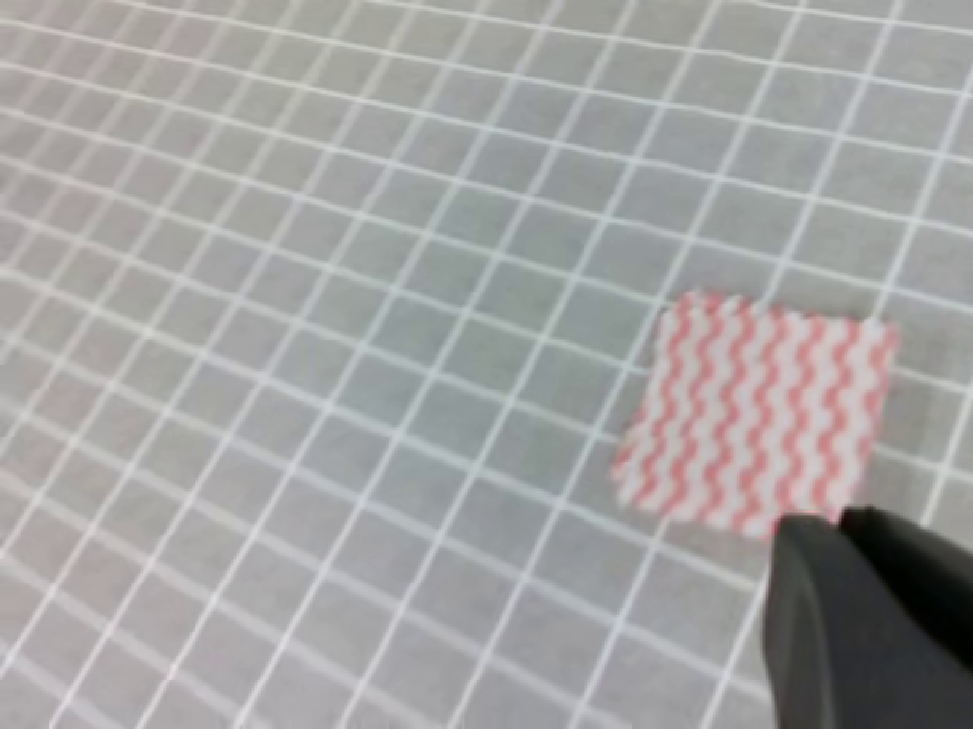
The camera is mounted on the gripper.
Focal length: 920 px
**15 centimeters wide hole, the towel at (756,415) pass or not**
yes

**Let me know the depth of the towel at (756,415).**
16 inches

